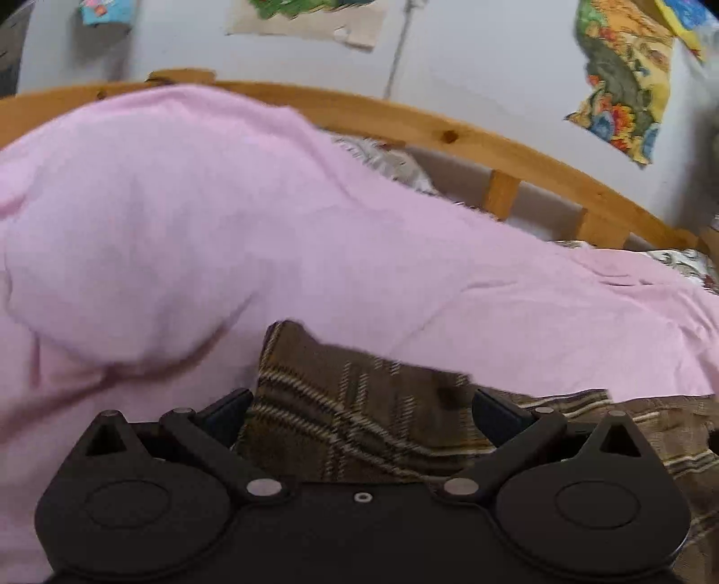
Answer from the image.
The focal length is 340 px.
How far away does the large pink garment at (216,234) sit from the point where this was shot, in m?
0.225 m.
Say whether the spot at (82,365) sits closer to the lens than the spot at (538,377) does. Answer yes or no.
Yes.
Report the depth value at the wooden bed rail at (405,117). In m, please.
0.431 m.
